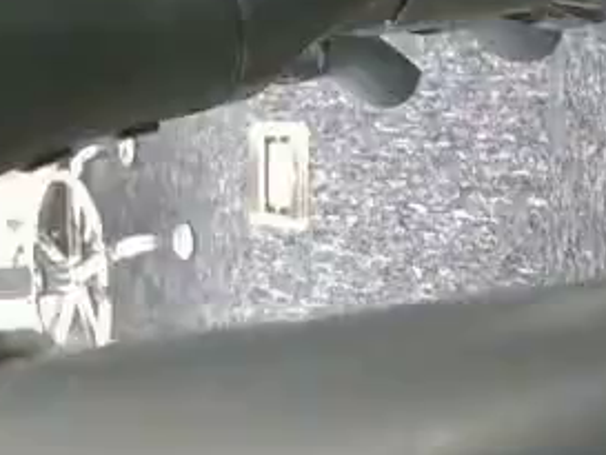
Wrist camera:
- Of the spot at pixel (593, 165) and the spot at pixel (291, 247), which is a longer way from the camera?
- the spot at pixel (291, 247)
- What is the depth value of the spot at pixel (584, 229)?
- 25.8 inches
- I need the actual distance from the spot at pixel (482, 189) to the spot at pixel (593, 165), not the on-screen one.
- 4.0 inches
- So is the spot at pixel (294, 231) further from the camera than 50 inches, would you say? Write 1 for yes and 0 for no.
- 0
- Find the distance between the spot at pixel (198, 245) and the camera.
- 41.2 inches
